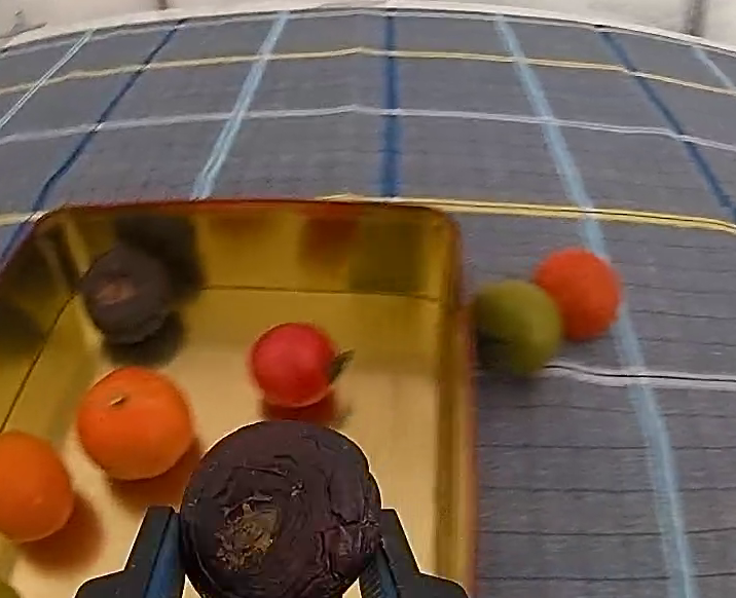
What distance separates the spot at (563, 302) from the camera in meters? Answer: 0.246
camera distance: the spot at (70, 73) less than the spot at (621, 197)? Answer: no
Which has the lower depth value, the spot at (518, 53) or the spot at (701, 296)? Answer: spot at (701, 296)
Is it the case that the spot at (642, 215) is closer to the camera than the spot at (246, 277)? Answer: no
